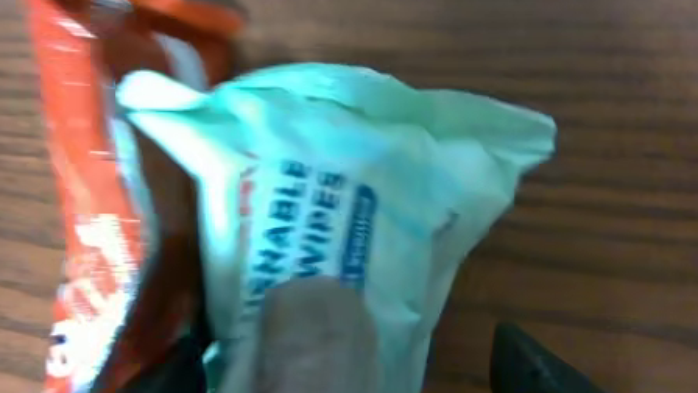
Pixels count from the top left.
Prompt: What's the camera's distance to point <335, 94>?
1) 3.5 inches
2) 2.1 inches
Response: 1

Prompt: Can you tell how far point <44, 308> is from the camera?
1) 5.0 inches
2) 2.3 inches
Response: 1

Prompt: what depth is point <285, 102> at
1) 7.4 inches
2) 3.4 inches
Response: 2

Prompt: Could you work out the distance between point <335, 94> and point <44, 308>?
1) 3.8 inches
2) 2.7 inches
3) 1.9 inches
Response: 1

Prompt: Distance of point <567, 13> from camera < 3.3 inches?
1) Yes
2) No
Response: 2

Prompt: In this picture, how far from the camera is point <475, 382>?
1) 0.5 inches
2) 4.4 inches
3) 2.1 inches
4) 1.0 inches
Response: 2

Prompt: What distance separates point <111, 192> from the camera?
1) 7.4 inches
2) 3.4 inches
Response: 2

